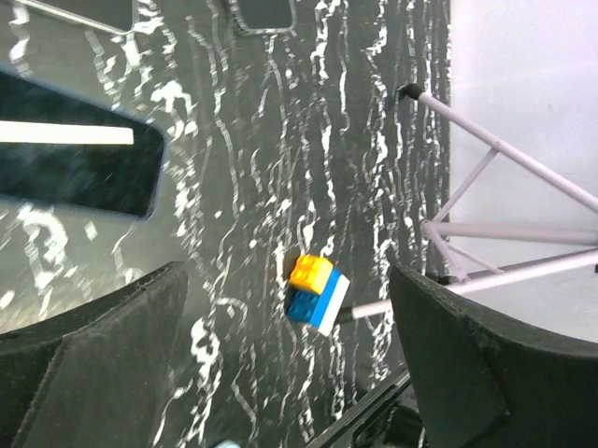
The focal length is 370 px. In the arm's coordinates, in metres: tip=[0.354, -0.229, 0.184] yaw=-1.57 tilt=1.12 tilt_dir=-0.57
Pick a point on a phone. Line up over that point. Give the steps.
Phone: pixel (71, 151)
Going straight down, the gripper lands at: (120, 248)
Error right in the picture ≈ -0.033 m
Error up in the picture ≈ 0.063 m
Picture right, in the arm's axes = (cos(yaw), sin(yaw)) = (cos(-1.57), sin(-1.57)) = (0.001, -1.000)
Picture up, in the arm's axes = (-sin(yaw), cos(yaw)) = (1.000, 0.001)
Move = error right · picture right + error up · picture up = -0.033 · (0.001, -1.000) + 0.063 · (1.000, 0.001) = (0.063, 0.033) m
New position = tip + move = (0.354, -0.229) + (0.063, 0.033) = (0.417, -0.196) m
Length of the move = √(0.063² + 0.033²) = 0.071 m
Already lined up (within 0.02 m)? 0.071 ≥ 0.02, so no
